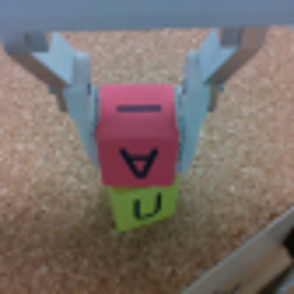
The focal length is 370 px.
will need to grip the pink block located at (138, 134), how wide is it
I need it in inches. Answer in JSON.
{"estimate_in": 1.4}
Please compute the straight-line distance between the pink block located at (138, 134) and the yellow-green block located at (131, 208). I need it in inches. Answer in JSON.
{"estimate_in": 1.8}
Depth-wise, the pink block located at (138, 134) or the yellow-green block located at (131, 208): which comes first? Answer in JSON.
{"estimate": "pink block"}
